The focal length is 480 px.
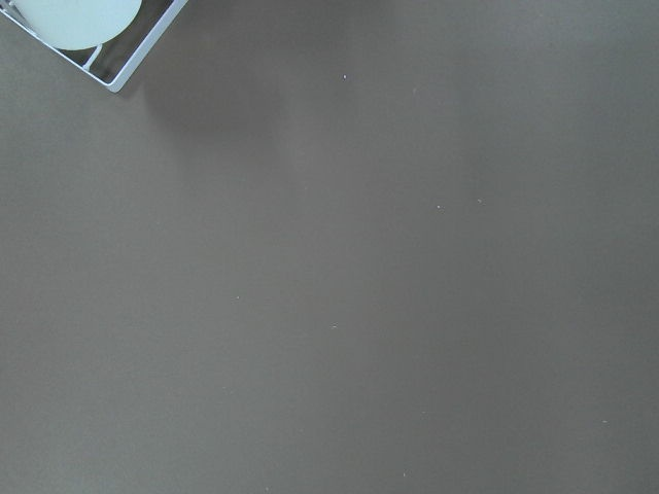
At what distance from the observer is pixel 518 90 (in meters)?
0.407

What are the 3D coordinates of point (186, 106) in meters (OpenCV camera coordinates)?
(-0.117, -0.117, 0.390)

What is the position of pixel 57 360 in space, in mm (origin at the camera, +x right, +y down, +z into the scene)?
(-215, 87, 376)

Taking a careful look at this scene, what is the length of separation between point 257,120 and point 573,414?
35.8cm

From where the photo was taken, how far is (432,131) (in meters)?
0.402

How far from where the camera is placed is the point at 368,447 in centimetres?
38.8

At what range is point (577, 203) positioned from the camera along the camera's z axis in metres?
0.405

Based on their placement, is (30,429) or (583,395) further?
(583,395)

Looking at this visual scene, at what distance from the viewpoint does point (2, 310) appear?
37.5 centimetres

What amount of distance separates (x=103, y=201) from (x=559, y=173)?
0.377m

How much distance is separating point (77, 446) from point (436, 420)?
0.285 m

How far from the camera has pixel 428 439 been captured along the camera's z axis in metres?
0.391

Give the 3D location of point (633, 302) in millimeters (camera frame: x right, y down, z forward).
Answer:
(258, 44, 405)

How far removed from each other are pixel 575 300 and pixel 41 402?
44.0 cm

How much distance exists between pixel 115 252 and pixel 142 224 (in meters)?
0.030

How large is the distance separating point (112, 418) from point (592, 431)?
392 millimetres

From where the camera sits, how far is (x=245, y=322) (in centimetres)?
38.6

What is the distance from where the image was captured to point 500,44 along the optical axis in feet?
1.339

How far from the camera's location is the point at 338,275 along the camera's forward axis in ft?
1.287
